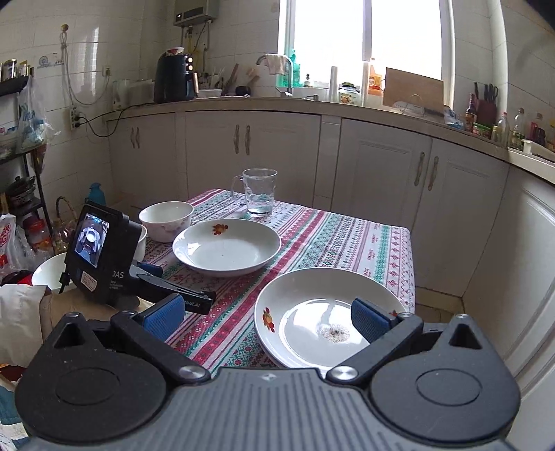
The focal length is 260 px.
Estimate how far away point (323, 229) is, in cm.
56.0
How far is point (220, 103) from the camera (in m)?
1.116
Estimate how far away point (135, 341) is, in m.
0.070
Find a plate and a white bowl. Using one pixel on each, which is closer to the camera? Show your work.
Plate: pixel (218, 248), depth ~ 47.0 cm
White bowl: pixel (47, 274), depth ~ 30.3 cm
Depths: 30.3 < 47.0
Closer: white bowl
